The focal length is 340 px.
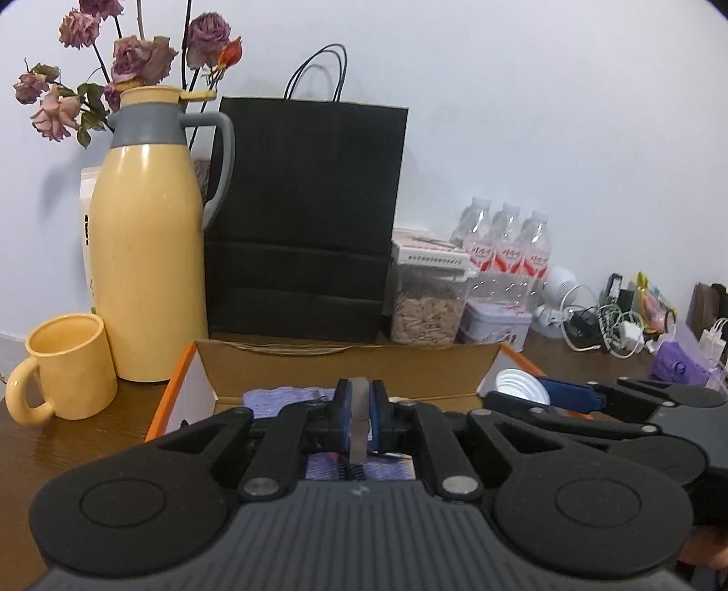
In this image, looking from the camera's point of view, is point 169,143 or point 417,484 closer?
point 417,484

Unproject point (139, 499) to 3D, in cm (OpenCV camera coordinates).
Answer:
(-4.2, 3.7, 4.6)

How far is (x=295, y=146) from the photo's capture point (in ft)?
1.29

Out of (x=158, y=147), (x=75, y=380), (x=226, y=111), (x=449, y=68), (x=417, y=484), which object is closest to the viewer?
(x=417, y=484)

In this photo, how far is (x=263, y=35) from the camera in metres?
0.41

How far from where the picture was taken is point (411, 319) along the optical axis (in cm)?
47.0

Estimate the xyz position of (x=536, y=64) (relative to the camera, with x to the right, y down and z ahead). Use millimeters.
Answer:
(328, -448, 457)

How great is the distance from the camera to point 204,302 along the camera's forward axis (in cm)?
36.8

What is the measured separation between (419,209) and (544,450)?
0.51m

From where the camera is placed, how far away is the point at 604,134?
51.3 centimetres

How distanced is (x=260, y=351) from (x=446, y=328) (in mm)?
278

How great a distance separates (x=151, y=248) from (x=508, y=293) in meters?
0.54

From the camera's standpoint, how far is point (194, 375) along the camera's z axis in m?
0.26

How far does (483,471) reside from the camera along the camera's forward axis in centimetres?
7.6

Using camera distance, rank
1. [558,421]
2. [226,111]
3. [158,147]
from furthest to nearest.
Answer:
[226,111] > [158,147] > [558,421]

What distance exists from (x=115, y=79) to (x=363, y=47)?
37.5 cm

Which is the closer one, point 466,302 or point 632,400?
point 632,400

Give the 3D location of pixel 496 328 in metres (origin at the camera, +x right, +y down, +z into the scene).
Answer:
(0.200, 0.038, 0.480)

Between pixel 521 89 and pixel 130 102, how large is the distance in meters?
0.60

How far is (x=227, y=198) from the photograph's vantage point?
0.41 meters

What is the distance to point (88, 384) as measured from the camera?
236 mm

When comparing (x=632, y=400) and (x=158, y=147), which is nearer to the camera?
(x=632, y=400)

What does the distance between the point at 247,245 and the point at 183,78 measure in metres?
0.24
